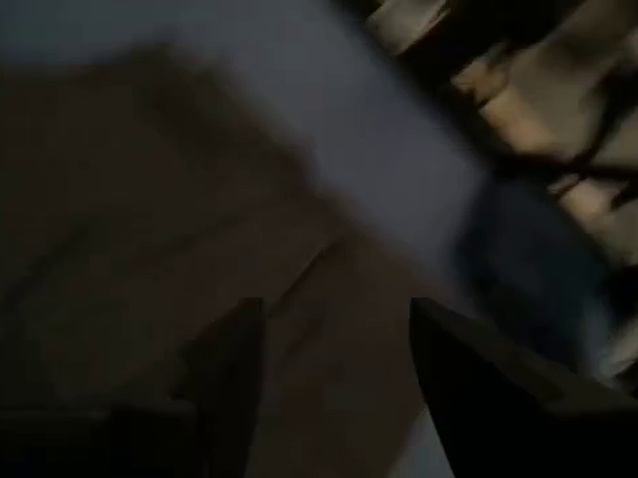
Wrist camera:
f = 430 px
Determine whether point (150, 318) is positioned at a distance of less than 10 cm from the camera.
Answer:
Nope
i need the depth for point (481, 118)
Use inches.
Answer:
About 19.9 in
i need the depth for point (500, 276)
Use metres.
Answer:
About 0.432 m
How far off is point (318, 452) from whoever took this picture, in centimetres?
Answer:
About 24.0 cm
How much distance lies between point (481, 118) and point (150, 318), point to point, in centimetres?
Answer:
About 43.7 cm
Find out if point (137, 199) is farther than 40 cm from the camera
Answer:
Nope
